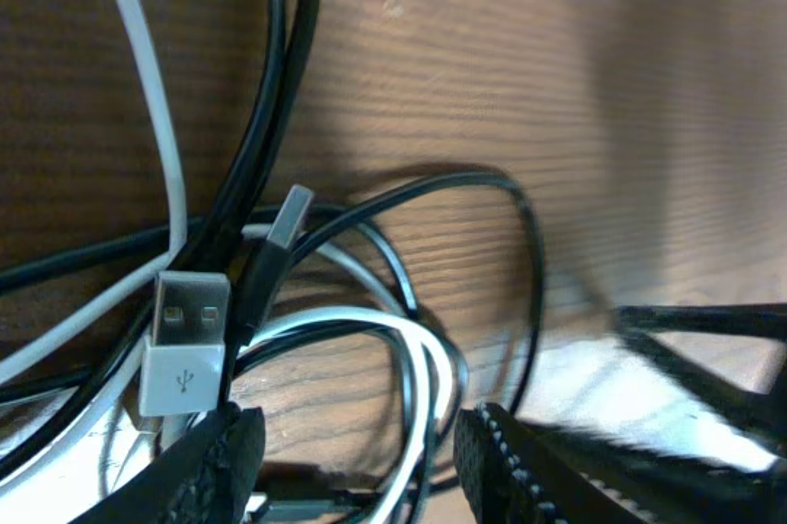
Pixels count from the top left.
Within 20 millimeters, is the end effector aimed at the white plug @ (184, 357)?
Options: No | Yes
No
